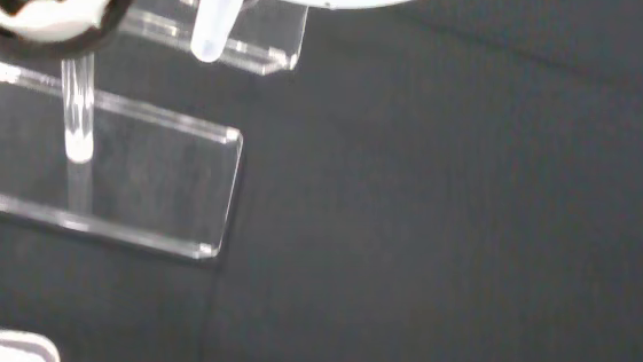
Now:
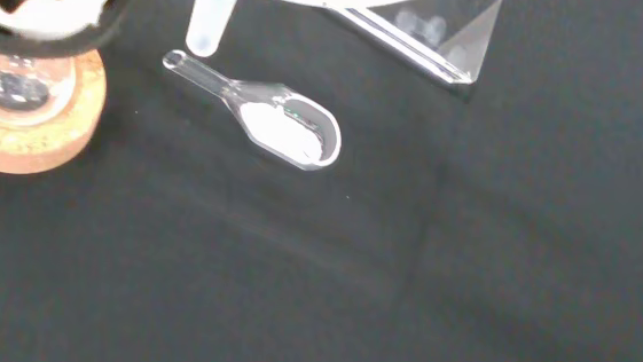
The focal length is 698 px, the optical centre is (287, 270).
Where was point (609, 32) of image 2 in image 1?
[372, 154]
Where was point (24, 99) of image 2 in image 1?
out of view
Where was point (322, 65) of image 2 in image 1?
[44, 282]
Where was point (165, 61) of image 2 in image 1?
out of view
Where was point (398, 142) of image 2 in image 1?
[142, 335]
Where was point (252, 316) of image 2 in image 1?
out of view
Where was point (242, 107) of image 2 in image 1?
out of view
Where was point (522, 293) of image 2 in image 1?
out of view
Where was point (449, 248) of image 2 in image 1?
out of view
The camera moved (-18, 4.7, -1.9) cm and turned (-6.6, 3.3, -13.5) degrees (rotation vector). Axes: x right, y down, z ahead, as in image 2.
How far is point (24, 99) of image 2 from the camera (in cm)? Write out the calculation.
Match in image 1: out of view, so can't triangulate
Depth ~ 32.0 cm
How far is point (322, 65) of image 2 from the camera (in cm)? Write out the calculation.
Match in image 1: (44, 282)
Lens distortion: small
With the camera's turn undone = (44, 282) rotated by (6.6, -3.3, 13.5) degrees = (9, 138)
Parallax in x = 9 - 322 = -313 px
Pixels from centre = 9 - 287 = -278 px
Depth = (focal length * move right - pixels from centre * move ahead) / parallax = (698 * (-18) - (-278) * (-1.9)) / (-313) = (-12564 - 528.2) / (-313) = -13092.2 / (-313) = 41.8 cm
